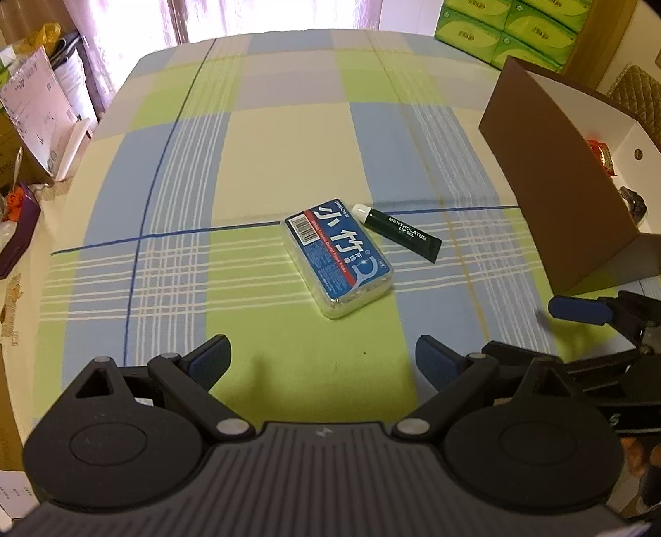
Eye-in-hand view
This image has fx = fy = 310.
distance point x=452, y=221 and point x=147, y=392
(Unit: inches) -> 10.6in.
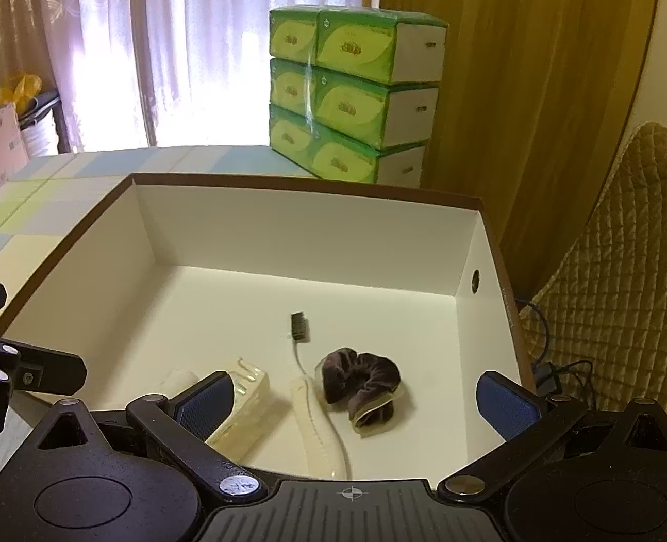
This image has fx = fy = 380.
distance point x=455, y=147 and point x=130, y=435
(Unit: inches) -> 26.5in.
